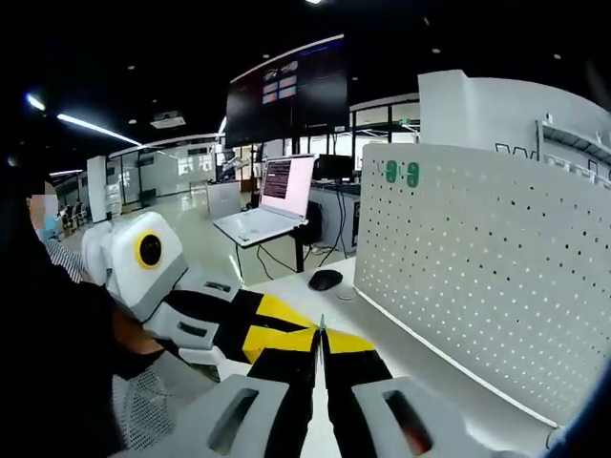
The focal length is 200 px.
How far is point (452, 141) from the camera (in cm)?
200.1
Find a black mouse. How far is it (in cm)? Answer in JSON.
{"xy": [323, 281], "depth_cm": 54.6}
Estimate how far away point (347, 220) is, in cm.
246.6
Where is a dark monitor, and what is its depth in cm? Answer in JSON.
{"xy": [329, 166], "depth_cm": 275.2}
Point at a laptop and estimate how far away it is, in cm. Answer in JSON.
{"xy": [287, 176], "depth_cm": 77.3}
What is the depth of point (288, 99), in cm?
55.9
